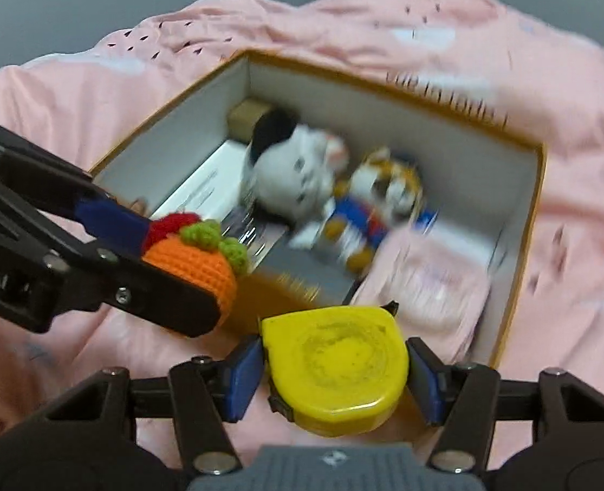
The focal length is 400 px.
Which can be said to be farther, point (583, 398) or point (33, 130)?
point (33, 130)

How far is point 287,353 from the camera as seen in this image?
128 millimetres

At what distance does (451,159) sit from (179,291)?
0.957ft

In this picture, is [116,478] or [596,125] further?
[596,125]

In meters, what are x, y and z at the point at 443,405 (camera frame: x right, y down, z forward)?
(0.036, 0.041, 0.094)

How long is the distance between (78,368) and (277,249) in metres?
0.192

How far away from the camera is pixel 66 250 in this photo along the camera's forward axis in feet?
0.345

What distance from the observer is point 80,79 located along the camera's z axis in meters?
0.377

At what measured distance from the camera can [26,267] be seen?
97 millimetres

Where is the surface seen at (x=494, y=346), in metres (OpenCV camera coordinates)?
(0.104, 0.055, 0.199)

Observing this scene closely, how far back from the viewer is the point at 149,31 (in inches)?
23.96

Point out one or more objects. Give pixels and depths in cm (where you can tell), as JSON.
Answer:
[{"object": "yellow tape measure", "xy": [336, 363], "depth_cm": 12.3}, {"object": "box", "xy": [526, 219]}]

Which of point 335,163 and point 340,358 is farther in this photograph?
point 335,163

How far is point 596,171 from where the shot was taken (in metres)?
0.378

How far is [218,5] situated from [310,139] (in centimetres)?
45.7

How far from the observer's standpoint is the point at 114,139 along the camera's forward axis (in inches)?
14.70

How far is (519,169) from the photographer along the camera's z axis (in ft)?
1.024

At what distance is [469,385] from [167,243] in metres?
0.124
